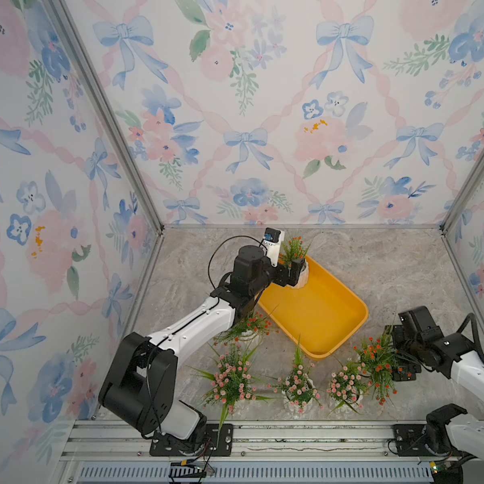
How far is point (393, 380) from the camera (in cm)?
75.6
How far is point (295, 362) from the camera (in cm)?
75.0
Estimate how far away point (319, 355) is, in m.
0.827
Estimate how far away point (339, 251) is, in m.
1.150
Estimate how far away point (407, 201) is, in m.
1.177
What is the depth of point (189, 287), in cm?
105.4
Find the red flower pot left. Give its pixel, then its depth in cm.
(247, 334), 87.5 cm
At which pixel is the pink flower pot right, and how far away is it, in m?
(346, 388), 0.700 m
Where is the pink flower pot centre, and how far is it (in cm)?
(299, 391), 68.7 cm
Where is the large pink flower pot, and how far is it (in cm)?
(232, 382), 69.3 cm
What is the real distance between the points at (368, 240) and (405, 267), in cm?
17.6
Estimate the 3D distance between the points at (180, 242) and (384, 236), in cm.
80.9
